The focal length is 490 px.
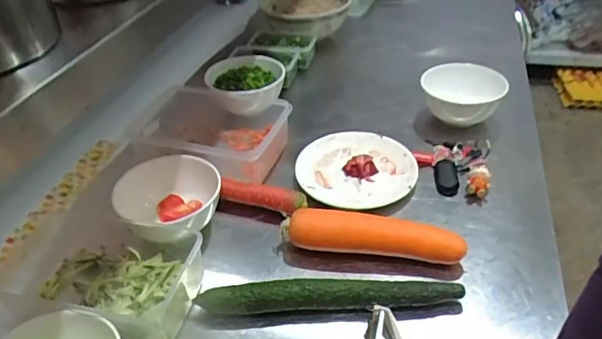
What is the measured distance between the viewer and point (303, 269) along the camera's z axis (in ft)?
1.964

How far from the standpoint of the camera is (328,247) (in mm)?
601

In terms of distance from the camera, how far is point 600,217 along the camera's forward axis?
1.798m

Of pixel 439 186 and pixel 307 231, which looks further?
pixel 439 186

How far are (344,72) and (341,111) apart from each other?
25.9 cm

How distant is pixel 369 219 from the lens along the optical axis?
0.599 meters

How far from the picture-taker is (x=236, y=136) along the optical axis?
0.827 metres

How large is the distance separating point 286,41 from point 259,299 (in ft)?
2.349

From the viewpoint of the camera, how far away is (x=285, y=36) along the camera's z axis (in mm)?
1111

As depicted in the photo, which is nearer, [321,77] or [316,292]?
[316,292]

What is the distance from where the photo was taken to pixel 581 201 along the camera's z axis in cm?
184.1

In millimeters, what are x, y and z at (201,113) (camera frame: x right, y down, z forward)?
(-175, -98, 858)

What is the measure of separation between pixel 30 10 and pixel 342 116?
0.549m

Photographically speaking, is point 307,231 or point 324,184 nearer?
point 307,231

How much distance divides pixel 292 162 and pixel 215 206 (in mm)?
143

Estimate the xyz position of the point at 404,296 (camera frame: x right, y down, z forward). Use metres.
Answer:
(0.112, 0.138, 0.531)

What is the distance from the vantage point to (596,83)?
7.708 ft

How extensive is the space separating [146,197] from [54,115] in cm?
36.3

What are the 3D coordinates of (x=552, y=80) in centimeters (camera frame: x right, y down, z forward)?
(121.0, -42.9, 235.7)

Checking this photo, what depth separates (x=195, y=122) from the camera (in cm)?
86.1

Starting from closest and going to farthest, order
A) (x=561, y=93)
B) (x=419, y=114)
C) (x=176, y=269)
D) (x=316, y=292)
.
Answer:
(x=316, y=292), (x=176, y=269), (x=419, y=114), (x=561, y=93)

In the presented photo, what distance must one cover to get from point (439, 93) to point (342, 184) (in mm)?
271

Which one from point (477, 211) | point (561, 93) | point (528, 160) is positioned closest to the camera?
point (477, 211)
